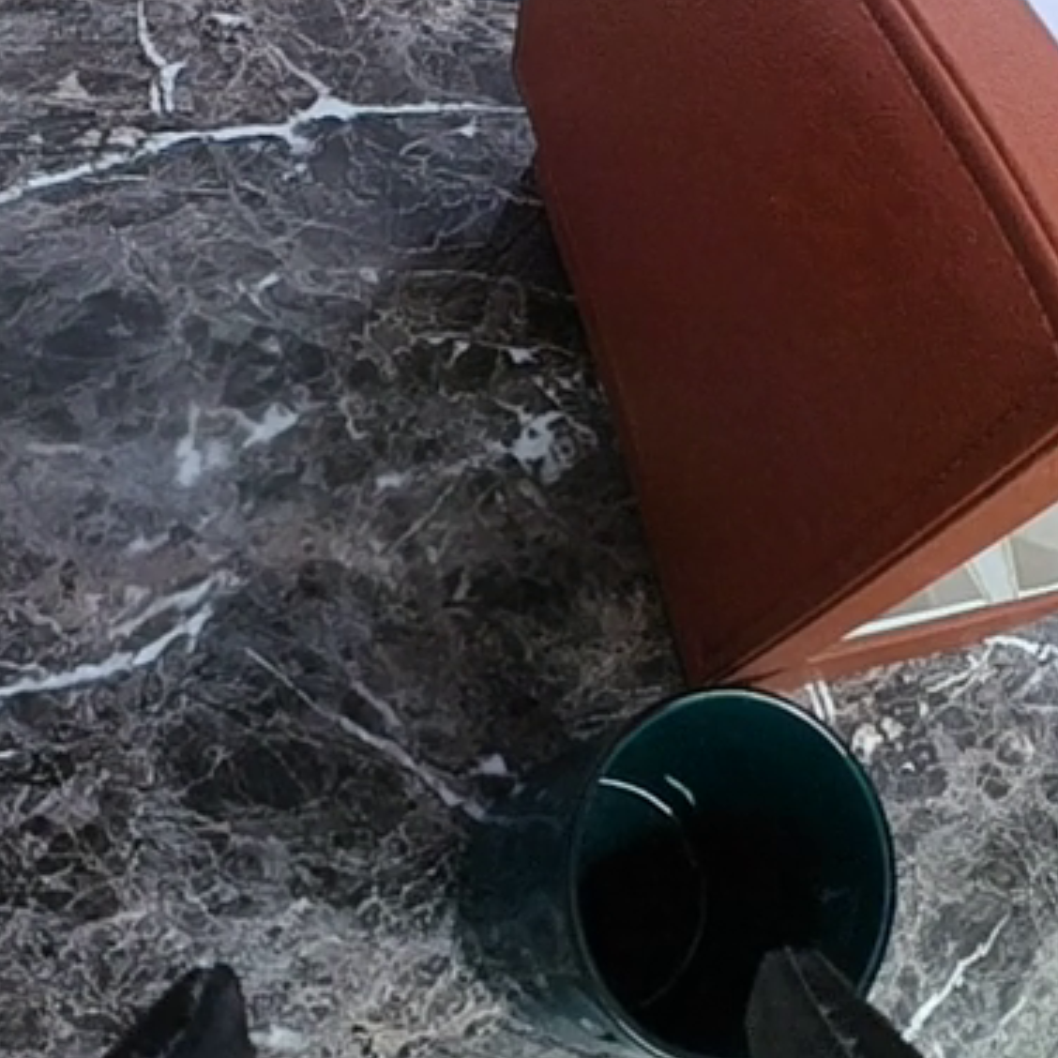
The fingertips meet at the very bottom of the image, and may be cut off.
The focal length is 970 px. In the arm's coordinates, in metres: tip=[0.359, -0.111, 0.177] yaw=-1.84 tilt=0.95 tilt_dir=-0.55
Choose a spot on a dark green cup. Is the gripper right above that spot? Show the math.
Dark green cup: at (716, 834)
Going straight down, the gripper lands at: (280, 977)
Error right in the picture ≈ 0.121 m
Error up in the picture ≈ 0.040 m
Picture right, in the arm's axes = (cos(yaw), sin(yaw)) = (cos(-1.84), sin(-1.84)) = (-0.266, -0.964)
Picture up, in the arm's axes = (-sin(yaw), cos(yaw)) = (0.964, -0.266)
Move = error right · picture right + error up · picture up = 0.121 · (-0.266, -0.964) + 0.040 · (0.964, -0.266) = (0.006, -0.127) m
Goal = tip + move = (0.359, -0.111) + (0.006, -0.127) = (0.365, -0.238) m
Distance to move = √(0.006² + (-0.127)²) = 0.127 m
Lined up (within 0.02 m)? 0.127 ≥ 0.02, so no
